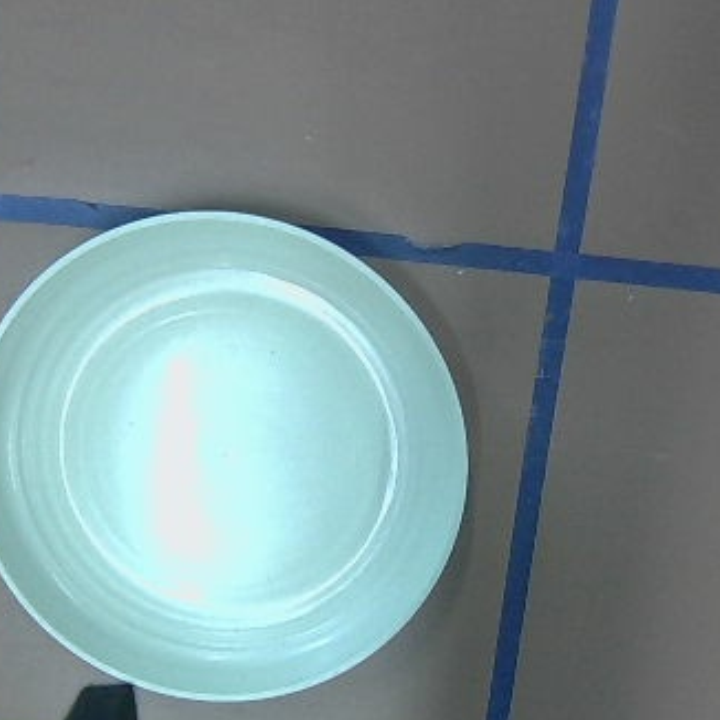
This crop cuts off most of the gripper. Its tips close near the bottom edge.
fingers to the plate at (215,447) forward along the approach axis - 26 centimetres
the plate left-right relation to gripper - left
